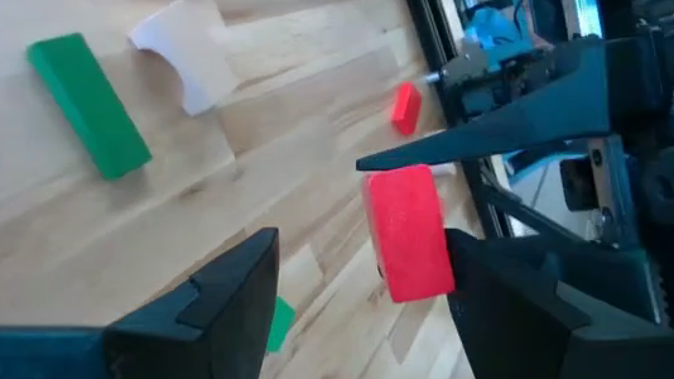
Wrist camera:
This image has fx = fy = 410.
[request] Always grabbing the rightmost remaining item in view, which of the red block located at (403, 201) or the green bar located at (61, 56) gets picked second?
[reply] the green bar
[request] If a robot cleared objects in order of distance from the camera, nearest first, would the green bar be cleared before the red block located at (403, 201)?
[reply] no
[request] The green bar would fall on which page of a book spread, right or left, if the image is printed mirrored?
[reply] right
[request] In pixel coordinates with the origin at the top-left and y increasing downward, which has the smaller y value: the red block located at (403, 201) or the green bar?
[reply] the green bar
